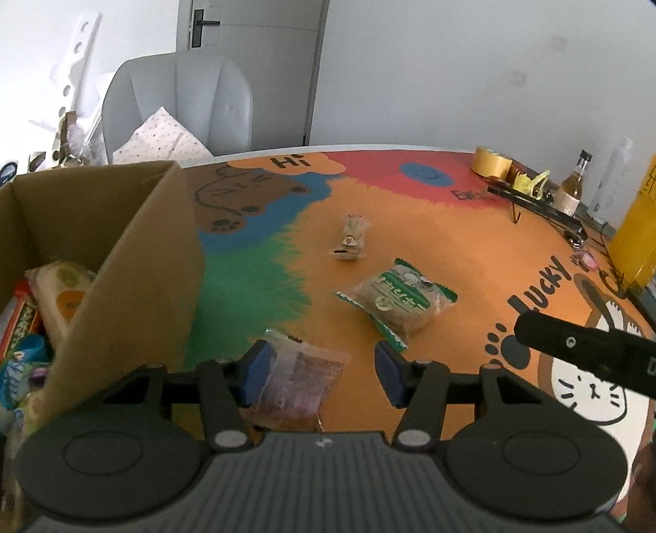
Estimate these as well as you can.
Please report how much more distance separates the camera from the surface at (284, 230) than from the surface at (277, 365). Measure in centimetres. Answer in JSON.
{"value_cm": 14.1}
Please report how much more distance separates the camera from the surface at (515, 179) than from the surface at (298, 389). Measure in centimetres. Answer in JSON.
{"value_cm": 34.2}
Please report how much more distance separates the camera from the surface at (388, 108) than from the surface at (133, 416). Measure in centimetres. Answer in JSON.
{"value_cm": 124.9}
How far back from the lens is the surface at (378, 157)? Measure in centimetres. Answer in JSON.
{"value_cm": 51.5}
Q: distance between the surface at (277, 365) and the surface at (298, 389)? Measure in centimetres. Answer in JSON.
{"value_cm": 1.8}
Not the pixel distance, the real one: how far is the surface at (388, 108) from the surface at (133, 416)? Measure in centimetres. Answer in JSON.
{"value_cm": 150.2}
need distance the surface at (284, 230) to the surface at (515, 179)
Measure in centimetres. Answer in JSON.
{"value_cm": 45.4}
